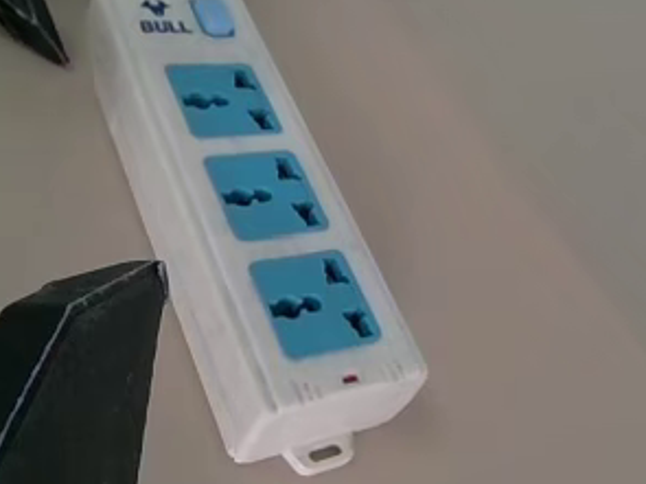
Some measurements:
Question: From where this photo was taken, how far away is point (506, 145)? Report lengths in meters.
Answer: 0.419 meters

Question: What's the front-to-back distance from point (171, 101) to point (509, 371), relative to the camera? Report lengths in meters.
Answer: 0.045 meters

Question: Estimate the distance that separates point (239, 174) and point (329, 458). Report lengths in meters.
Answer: 0.095 meters

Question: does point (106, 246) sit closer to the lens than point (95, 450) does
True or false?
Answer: False

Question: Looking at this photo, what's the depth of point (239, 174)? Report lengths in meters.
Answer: 0.281 meters

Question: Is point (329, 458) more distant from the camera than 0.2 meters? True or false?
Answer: True

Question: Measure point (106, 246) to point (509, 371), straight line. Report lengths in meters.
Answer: 0.157 meters

